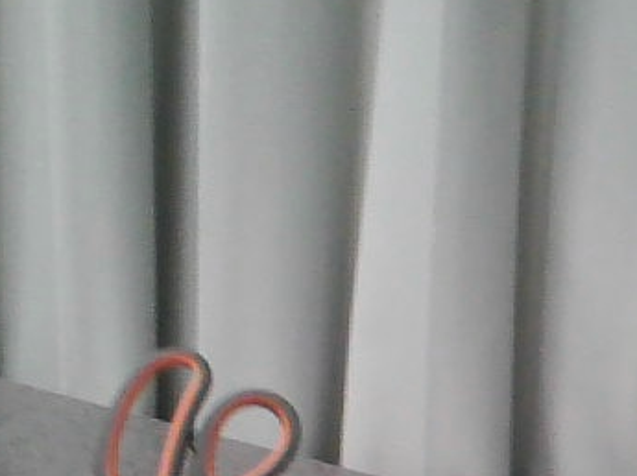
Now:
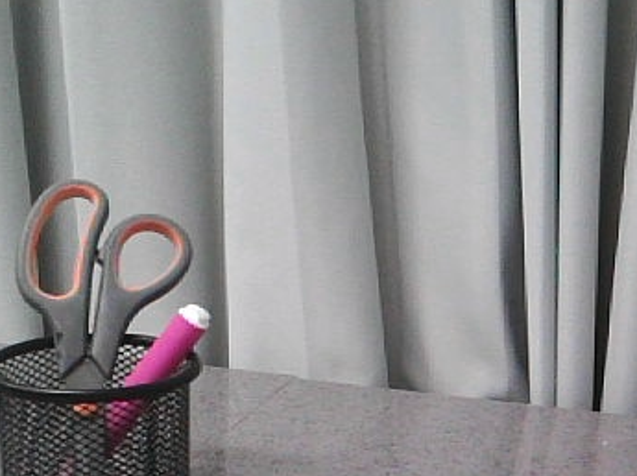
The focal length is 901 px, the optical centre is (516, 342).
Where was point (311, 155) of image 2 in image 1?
[447, 257]
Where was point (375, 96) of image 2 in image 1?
[525, 189]
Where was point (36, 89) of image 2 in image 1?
[162, 151]
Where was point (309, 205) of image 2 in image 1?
[440, 310]
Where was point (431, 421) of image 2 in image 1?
out of view
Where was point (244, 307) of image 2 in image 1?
[361, 405]
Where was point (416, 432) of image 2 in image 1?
out of view
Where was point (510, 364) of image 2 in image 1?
out of view
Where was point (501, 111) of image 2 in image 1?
out of view
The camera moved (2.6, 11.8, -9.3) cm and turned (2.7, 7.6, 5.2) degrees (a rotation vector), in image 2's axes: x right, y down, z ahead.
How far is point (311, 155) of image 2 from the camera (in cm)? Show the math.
In image 1: (447, 257)
Lens distortion: small
Without the rotation = (447, 257) rotated by (-2.7, -7.6, -5.2) degrees = (320, 311)
Disparity in y = 311 - 155 = 156 px
Pixels from centre = 311 - 342 = -31 px
Depth = (focal length · move down - pixels from centre · move ahead) / disparity = (901 · 11.8 - (-31) · (-9.3)) / 156 = (10631.8 - 288.3) / 156 = 10343.5 / 156 = 66.3 cm
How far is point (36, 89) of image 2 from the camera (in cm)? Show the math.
In image 1: (162, 151)
Lens distortion: small
Without the rotation = (162, 151) rotated by (-2.7, -7.6, -5.2) degrees = (4, 224)
Disparity in y = 224 - 89 = 135 px
Pixels from centre = 224 - 342 = -118 px
Depth = (focal length · move down - pixels from centre · move ahead) / disparity = (901 · 11.8 - (-118) · (-9.3)) / 135 = (10631.8 - 1097.4) / 135 = 9534.4 / 135 = 70.6 cm
